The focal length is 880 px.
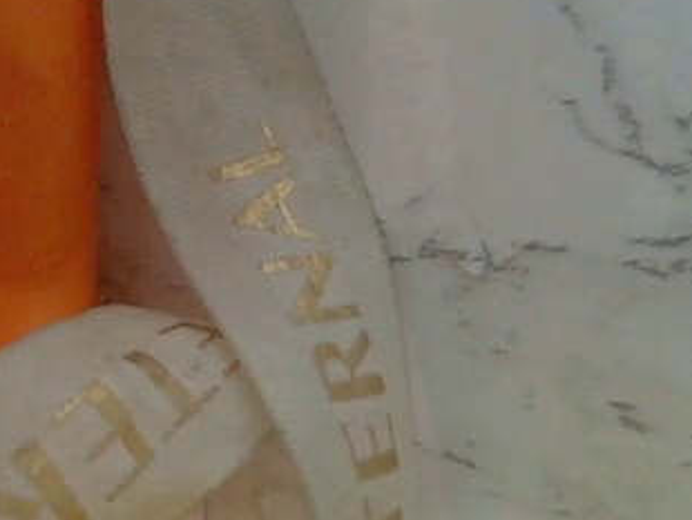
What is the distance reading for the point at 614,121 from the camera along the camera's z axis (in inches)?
3.57

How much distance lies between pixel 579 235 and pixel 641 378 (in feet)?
0.054

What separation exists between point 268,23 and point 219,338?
0.038 meters

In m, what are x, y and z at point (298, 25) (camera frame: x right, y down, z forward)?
(-0.006, -0.028, 0.106)

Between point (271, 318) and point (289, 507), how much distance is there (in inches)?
0.97

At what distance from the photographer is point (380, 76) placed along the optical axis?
0.103m

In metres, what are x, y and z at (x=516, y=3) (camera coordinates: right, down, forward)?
(0.018, -0.027, 0.094)

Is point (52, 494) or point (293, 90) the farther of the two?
point (293, 90)

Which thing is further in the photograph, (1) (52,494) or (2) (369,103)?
(2) (369,103)

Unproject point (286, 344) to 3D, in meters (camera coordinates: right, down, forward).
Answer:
(-0.007, 0.010, 0.101)

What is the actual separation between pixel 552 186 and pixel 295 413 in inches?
1.50

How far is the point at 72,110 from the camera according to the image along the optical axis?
105 mm

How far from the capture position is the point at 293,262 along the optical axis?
0.103m

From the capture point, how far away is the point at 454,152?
10.0 centimetres

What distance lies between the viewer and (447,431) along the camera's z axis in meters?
0.106

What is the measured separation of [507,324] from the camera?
10.0 cm

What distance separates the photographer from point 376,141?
0.104 m

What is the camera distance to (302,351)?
0.333 ft

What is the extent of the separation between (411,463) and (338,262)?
0.026 meters

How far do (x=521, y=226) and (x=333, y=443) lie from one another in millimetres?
33
